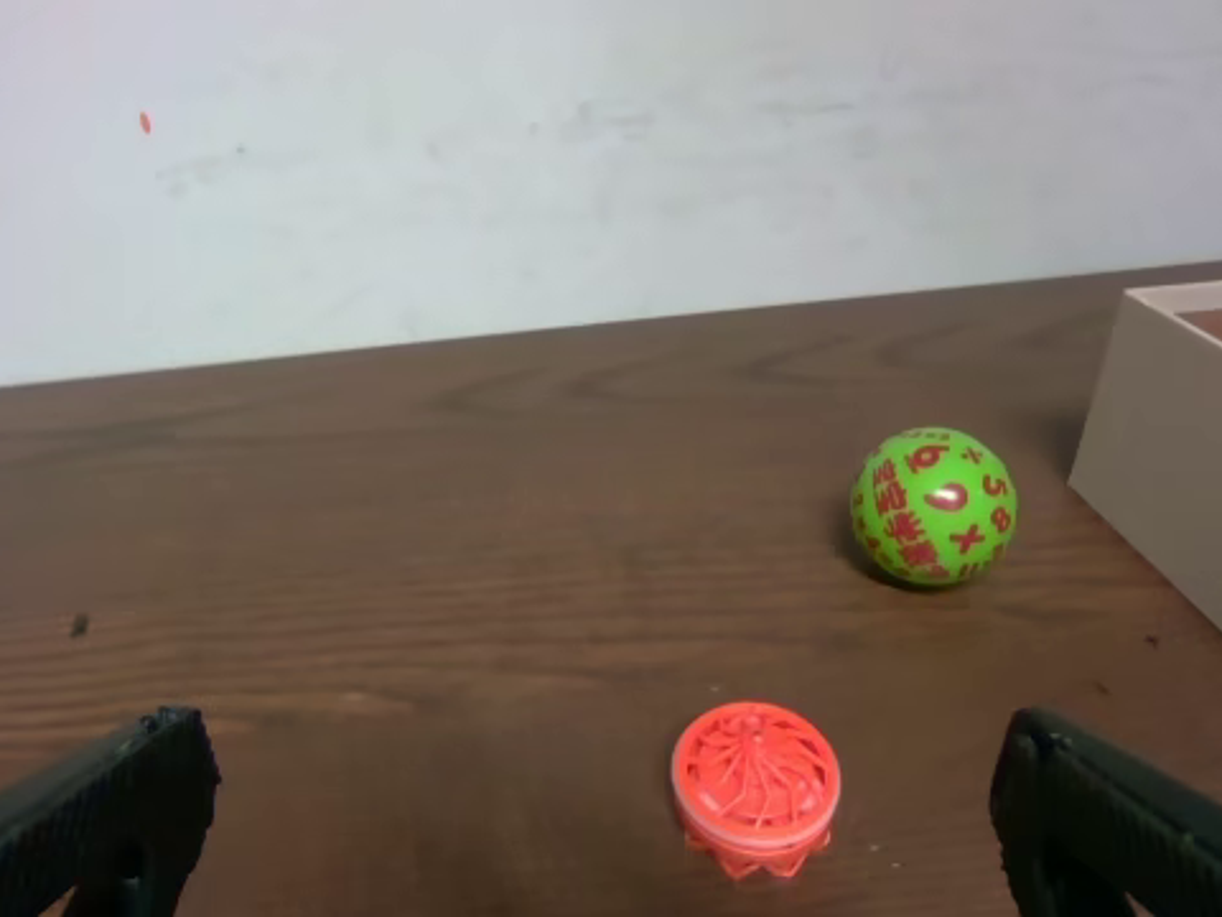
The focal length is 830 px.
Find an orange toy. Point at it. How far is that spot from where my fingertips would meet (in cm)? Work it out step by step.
Where the fingertips would meet: at (580, 753), depth ~ 9.5 cm
Orange toy: at (754, 762), depth ~ 26.0 cm
Ahead = object depth - fingertip depth = 26.0 - 9.5 = 16.5 cm
Right of the fingertips ~ 5.3 cm
Down from the fingertips ~ 6.1 cm
Distance = sqrt(ahead**2 + right**2 + down**2) = sqrt(16.5**2 + 5.3**2 + 6.1**2) = 18.4 cm
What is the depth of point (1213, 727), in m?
0.288
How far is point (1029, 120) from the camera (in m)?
0.560
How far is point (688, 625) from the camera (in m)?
0.348
